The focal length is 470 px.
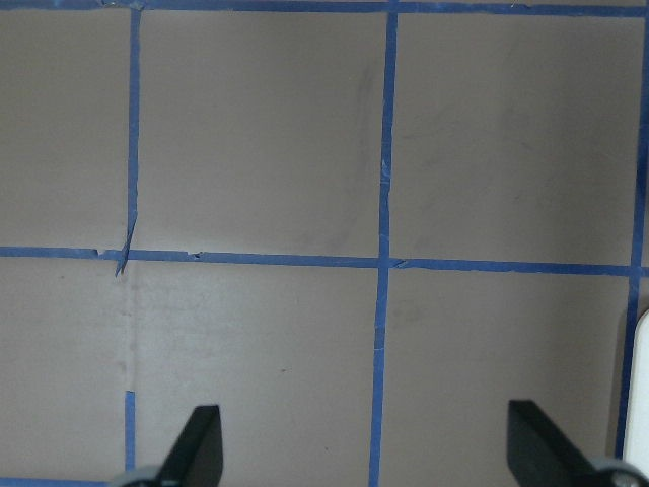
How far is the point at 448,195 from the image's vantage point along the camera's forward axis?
17.39 inches

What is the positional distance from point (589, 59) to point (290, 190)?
29.8cm

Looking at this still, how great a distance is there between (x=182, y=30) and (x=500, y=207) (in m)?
0.34

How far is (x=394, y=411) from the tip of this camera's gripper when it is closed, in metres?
0.32

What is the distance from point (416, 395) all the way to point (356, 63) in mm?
320

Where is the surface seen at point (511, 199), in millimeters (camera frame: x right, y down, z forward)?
(174, -43, 440)

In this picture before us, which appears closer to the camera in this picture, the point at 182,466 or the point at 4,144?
the point at 182,466

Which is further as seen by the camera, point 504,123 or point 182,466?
point 504,123

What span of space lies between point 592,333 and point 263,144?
0.36m

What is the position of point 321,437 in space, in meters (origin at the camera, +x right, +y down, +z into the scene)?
(-0.004, 0.190, 0.465)

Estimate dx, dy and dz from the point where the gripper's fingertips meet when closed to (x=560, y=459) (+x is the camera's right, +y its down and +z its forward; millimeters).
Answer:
(44, -7, -49)

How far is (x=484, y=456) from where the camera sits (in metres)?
0.46

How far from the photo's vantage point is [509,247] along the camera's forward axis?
0.44 m

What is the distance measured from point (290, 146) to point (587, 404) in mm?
378

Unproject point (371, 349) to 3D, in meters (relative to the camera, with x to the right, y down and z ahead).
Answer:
(0.044, 0.101, 0.456)

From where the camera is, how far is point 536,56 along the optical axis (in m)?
0.43

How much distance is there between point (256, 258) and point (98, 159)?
17.6 centimetres

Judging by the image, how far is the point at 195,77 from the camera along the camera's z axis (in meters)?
0.44

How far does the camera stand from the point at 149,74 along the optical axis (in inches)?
17.33

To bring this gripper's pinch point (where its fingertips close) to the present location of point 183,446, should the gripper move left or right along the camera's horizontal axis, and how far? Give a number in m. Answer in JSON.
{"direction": "left", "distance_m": 0.049}

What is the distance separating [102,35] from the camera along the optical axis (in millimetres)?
438

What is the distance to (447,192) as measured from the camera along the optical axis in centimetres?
44.1

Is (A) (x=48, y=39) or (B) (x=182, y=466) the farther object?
(A) (x=48, y=39)

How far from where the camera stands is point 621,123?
431mm

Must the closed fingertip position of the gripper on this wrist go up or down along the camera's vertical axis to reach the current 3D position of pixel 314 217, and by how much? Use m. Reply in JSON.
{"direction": "up", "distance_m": 0.084}
